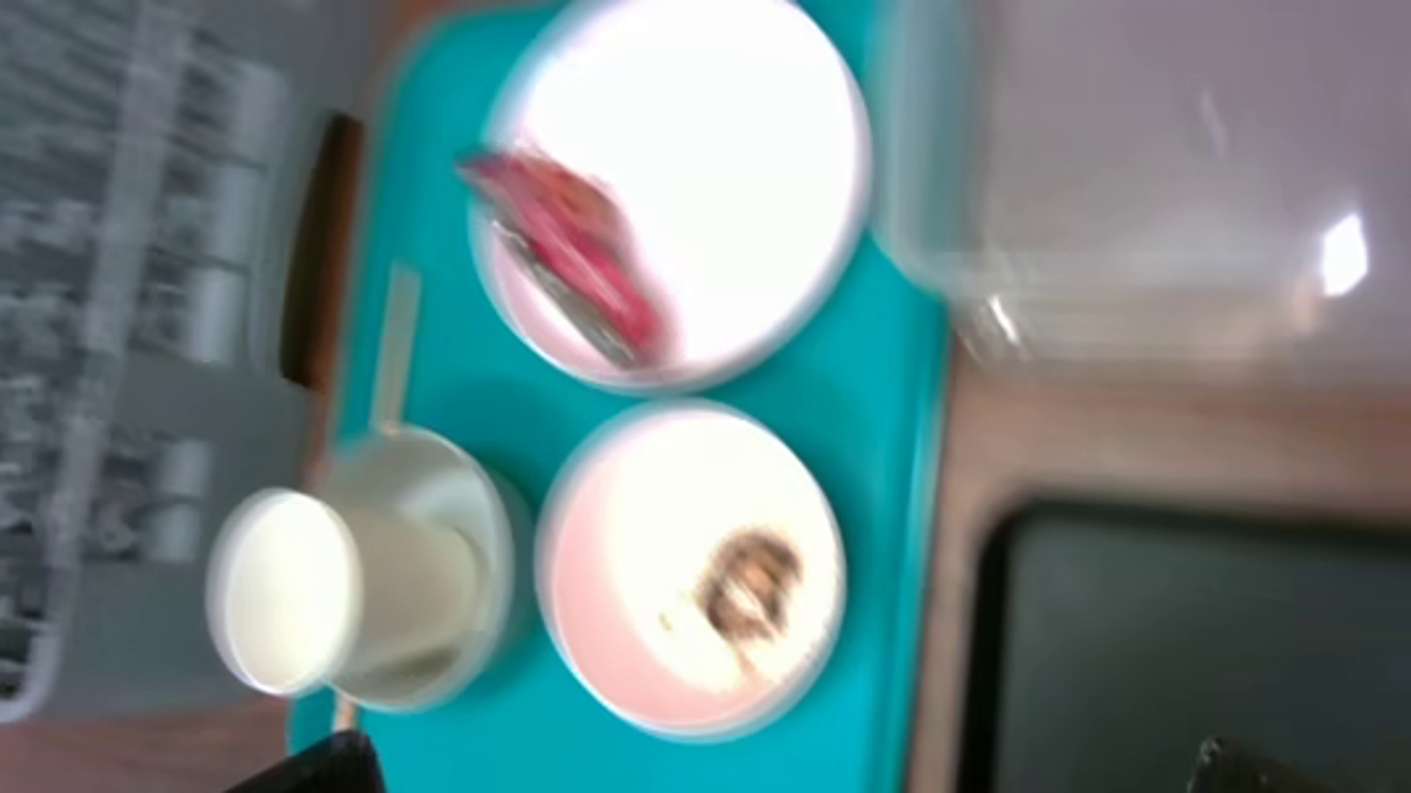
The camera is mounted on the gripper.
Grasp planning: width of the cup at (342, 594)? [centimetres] Approximately 6.6 centimetres
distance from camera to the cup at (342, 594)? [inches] Approximately 12.5 inches
